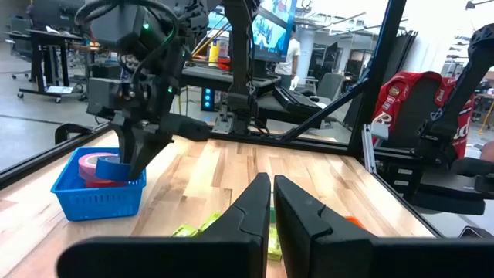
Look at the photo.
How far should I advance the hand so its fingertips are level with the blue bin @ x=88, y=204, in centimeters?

Around 20.7 centimeters

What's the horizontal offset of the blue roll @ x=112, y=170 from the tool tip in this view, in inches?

8.1 inches to the left

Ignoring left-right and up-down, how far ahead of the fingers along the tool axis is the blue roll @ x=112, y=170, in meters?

Around 0.220 meters

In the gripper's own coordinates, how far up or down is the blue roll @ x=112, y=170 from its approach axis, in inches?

4.0 inches down

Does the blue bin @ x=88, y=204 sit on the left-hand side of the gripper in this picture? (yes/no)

Yes

